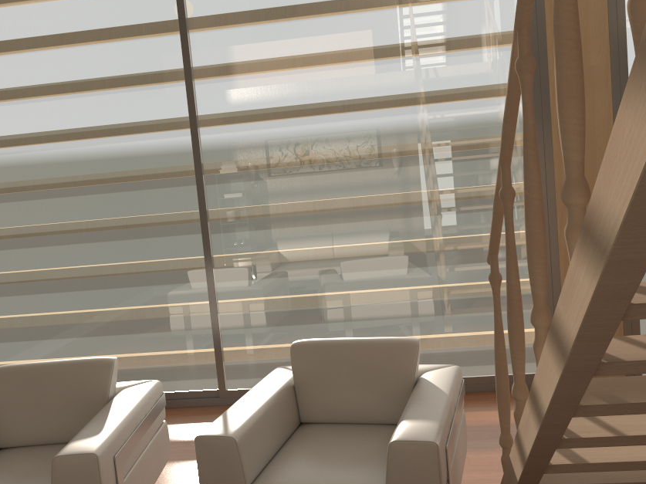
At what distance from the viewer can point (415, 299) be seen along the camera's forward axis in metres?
4.37

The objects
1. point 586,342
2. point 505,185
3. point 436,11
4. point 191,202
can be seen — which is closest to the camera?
point 586,342

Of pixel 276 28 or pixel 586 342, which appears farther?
pixel 276 28

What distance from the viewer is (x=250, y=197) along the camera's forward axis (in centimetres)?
441

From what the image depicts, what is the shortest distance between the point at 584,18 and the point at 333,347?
8.46 feet

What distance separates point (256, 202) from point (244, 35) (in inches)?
41.3

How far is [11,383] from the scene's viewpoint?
10.0 feet

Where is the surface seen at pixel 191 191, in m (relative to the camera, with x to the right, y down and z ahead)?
(-0.86, -0.33, 4.47)

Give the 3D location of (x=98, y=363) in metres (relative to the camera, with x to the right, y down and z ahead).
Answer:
(-1.01, 0.54, 3.06)

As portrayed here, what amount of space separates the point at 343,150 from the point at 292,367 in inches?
67.9

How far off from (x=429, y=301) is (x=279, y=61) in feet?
5.86

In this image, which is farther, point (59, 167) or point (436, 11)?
point (59, 167)

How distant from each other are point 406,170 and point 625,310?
3137 millimetres

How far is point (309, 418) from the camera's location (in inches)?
118

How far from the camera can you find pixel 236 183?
4406mm

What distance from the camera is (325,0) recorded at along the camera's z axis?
422 centimetres

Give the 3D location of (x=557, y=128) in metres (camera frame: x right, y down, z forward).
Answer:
(1.42, -0.69, 4.16)

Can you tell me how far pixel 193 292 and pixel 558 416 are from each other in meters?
3.21

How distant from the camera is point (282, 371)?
10.4ft

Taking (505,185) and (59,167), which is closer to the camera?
(505,185)

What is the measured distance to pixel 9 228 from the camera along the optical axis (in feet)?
15.2

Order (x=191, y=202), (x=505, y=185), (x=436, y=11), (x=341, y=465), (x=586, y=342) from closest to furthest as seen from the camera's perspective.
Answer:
(x=586, y=342)
(x=505, y=185)
(x=341, y=465)
(x=436, y=11)
(x=191, y=202)

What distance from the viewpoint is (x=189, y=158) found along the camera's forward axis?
4446 millimetres
